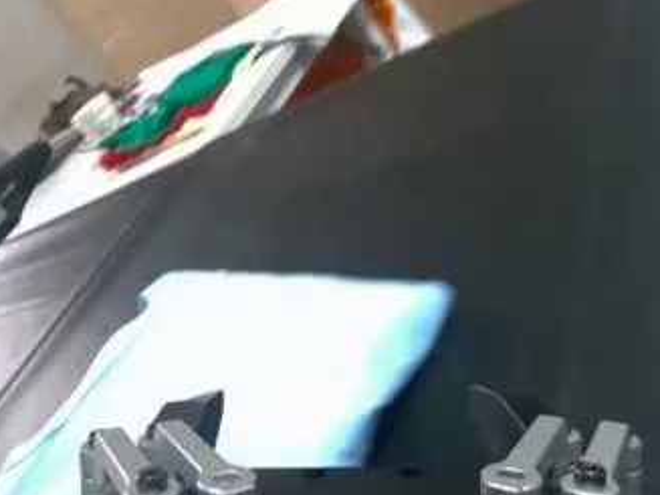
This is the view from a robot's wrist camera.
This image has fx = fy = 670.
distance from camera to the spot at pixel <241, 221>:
0.59 m
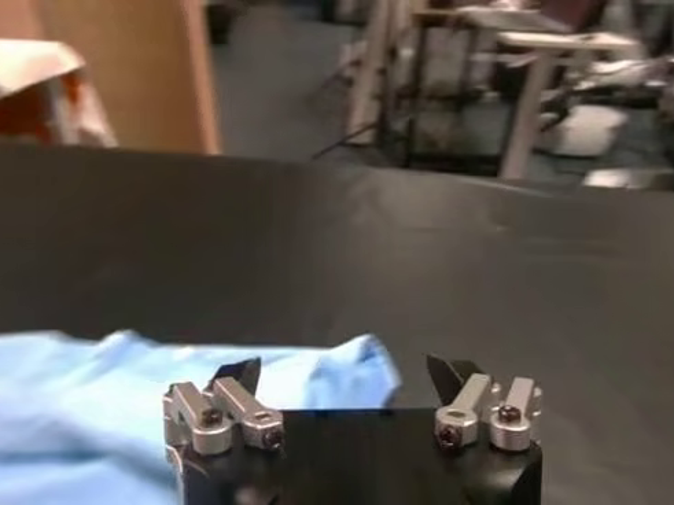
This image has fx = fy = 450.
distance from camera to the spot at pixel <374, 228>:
0.47 m
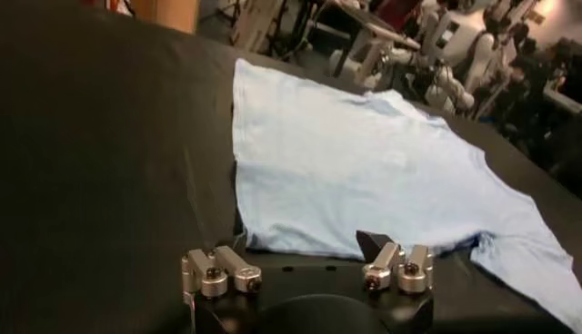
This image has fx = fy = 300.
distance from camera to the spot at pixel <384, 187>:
0.43 m
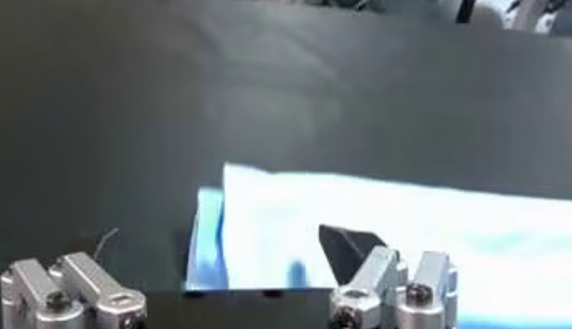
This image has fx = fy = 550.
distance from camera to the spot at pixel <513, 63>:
0.54 m
